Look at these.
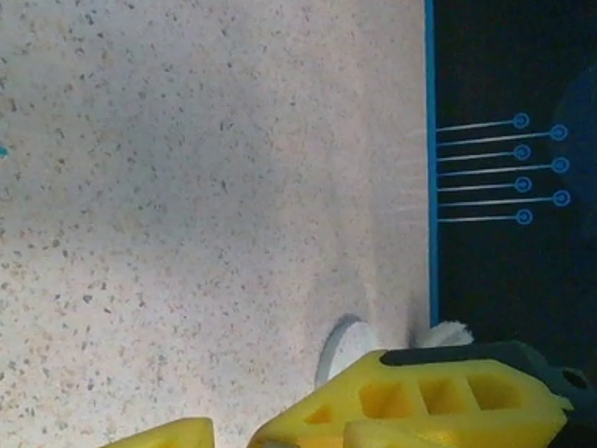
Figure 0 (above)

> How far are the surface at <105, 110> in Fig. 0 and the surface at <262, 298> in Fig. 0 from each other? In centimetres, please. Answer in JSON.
{"estimate_cm": 15.2}
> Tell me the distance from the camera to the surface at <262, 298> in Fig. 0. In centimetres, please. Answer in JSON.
{"estimate_cm": 35.8}
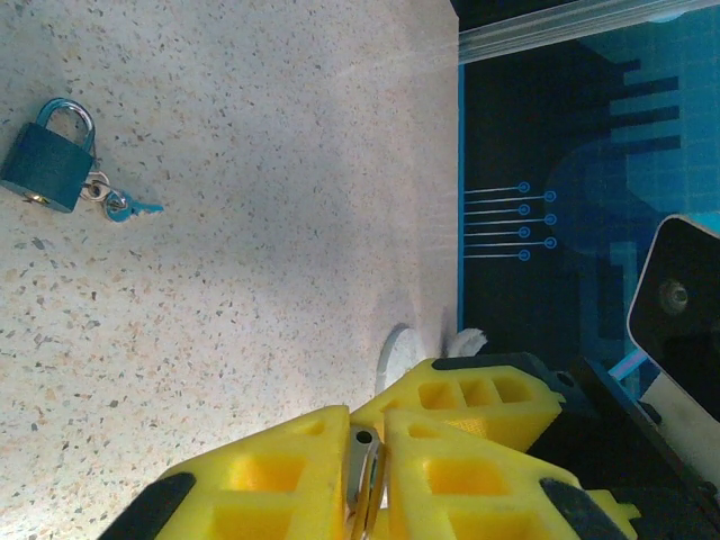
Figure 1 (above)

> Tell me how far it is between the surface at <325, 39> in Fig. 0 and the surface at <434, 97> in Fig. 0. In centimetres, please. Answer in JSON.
{"estimate_cm": 33.8}
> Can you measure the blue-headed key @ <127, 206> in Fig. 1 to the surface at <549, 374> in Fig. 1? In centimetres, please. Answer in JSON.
{"estimate_cm": 18.4}
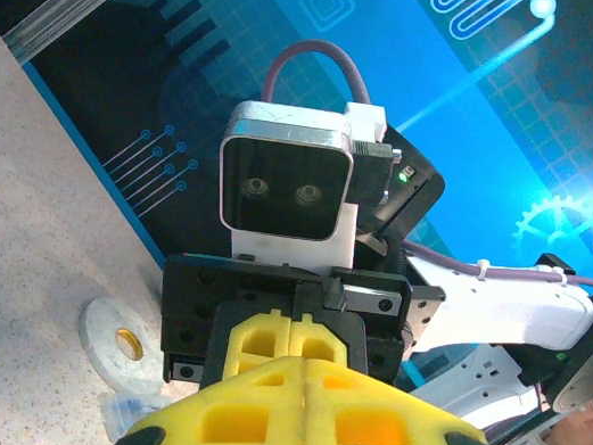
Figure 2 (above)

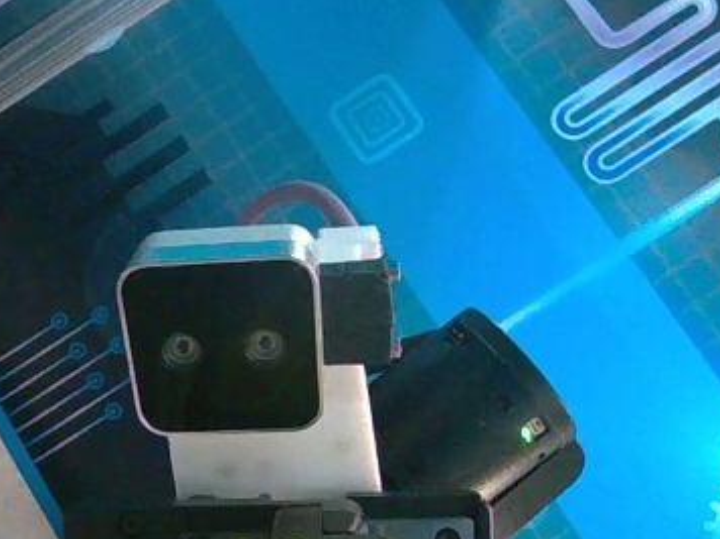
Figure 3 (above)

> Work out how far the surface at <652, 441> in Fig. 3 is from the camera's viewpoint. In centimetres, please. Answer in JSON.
{"estimate_cm": 76.7}
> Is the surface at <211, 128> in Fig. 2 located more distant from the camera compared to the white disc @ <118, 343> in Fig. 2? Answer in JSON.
{"estimate": true}
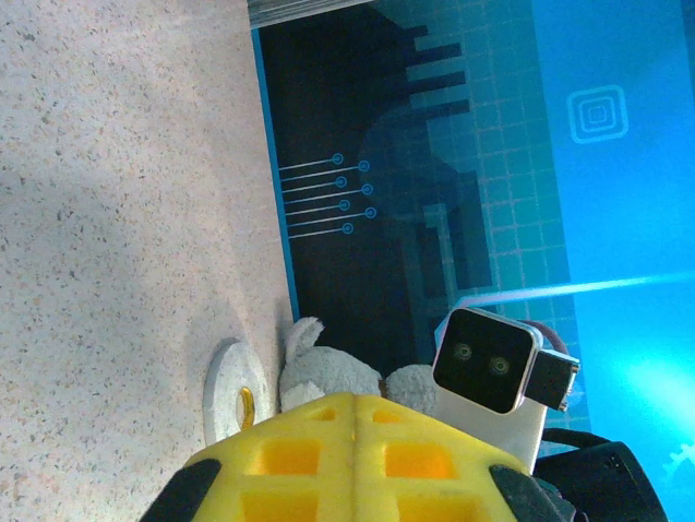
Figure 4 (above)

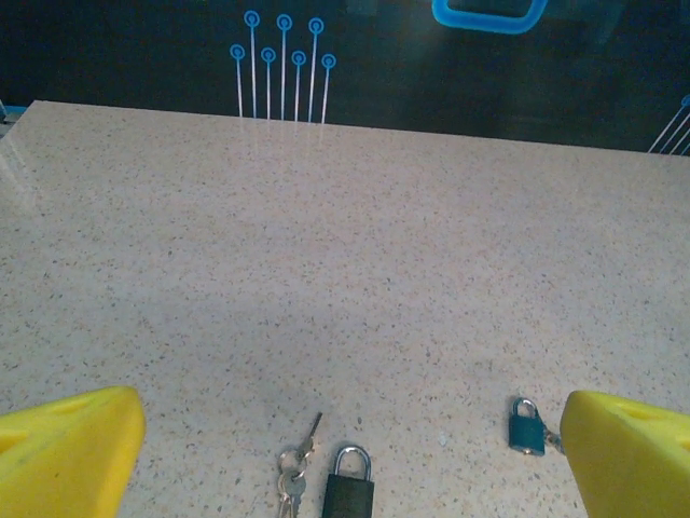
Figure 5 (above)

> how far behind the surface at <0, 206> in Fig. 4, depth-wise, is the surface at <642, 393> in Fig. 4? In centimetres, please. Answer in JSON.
{"estimate_cm": 41.7}
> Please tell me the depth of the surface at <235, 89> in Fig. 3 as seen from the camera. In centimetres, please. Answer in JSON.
{"estimate_cm": 83.4}
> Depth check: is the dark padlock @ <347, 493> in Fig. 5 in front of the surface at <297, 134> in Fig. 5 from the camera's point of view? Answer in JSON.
{"estimate": true}
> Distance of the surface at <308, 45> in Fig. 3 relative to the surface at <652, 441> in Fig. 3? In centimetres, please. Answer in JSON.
{"estimate_cm": 52.0}
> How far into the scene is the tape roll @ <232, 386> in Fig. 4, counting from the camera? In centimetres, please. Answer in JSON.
{"estimate_cm": 38.0}
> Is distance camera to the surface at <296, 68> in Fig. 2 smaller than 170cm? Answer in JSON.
{"estimate": true}
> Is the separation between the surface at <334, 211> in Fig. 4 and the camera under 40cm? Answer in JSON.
{"estimate": false}
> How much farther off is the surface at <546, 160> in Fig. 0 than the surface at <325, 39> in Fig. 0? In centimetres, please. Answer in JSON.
{"estimate_cm": 23.9}
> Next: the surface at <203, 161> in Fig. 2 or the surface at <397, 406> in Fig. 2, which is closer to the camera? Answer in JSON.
{"estimate": "surface at <397, 406> in Fig. 2"}
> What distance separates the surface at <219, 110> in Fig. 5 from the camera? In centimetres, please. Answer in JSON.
{"estimate_cm": 55.8}
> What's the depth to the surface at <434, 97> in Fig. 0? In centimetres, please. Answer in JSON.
{"estimate_cm": 75.6}
